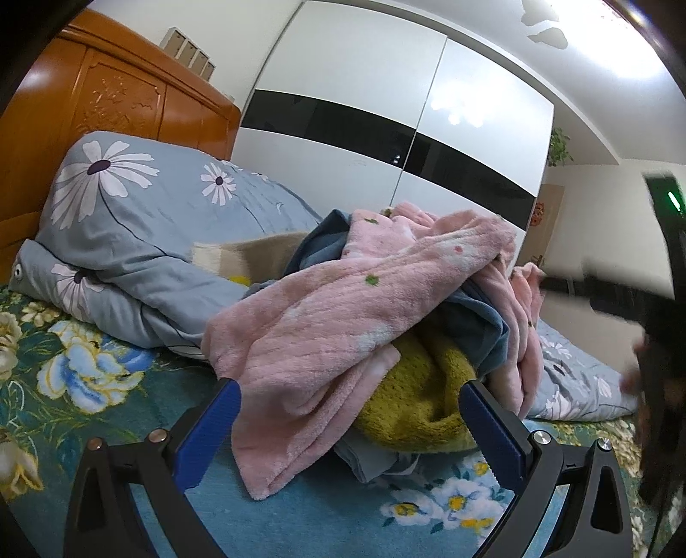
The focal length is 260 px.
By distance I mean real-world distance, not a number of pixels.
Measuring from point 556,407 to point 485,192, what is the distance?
5.034 feet

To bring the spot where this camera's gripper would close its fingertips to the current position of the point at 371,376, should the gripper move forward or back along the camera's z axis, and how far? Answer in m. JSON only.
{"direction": "forward", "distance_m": 0.066}

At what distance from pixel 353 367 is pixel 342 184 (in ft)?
4.78

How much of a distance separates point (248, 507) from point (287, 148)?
1.64 meters

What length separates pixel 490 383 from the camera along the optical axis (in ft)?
0.84

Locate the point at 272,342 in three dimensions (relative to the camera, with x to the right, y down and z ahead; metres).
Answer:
(-0.059, 0.032, 0.200)

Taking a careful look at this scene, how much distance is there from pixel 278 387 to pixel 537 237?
135.41 inches

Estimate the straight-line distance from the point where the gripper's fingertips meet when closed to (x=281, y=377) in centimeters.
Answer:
6.2

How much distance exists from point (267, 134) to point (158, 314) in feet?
4.89

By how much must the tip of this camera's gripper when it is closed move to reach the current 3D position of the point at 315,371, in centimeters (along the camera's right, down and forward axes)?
(-2.1, 1.1, 3.9)

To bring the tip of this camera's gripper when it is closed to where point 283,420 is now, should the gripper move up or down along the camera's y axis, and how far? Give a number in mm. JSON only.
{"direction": "down", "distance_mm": 54}

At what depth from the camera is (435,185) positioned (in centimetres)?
146.7

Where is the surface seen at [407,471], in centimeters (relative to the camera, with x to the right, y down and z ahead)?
(5.8, 16.4, 21.4)

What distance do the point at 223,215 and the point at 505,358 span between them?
2.029ft

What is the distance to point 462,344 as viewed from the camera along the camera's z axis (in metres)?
0.23

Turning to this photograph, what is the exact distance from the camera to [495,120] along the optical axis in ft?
4.22

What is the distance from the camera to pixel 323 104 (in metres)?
1.26

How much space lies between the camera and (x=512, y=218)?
1.54 metres

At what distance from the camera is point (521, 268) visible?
0.33m

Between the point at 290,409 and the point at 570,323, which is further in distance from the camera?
the point at 570,323

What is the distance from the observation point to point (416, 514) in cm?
19.3

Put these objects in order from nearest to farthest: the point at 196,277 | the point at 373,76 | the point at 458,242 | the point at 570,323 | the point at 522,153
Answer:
the point at 458,242
the point at 196,277
the point at 373,76
the point at 522,153
the point at 570,323

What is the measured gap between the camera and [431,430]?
6.52 inches

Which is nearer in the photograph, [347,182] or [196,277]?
[196,277]

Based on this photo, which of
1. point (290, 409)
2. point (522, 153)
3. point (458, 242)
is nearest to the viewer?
point (290, 409)

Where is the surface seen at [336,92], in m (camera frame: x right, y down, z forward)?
(-0.065, -1.279, 1.232)

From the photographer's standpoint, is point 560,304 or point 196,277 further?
point 560,304
